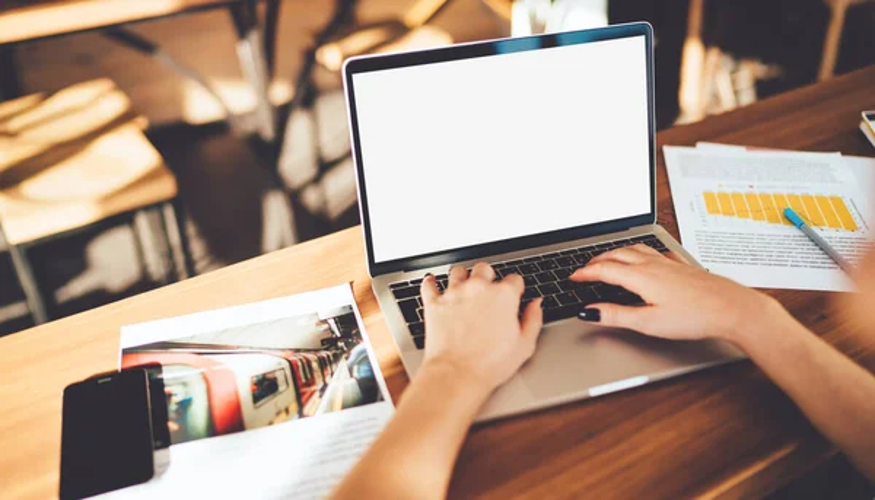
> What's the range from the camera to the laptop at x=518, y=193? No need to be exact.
90 cm
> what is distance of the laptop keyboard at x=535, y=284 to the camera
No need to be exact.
87 cm
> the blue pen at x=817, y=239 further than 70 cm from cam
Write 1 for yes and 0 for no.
1
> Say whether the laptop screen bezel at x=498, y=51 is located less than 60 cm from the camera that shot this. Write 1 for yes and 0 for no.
0
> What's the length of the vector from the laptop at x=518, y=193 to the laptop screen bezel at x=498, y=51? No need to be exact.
13 cm
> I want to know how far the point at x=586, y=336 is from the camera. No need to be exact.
81 cm
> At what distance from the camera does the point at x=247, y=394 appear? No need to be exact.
78 cm
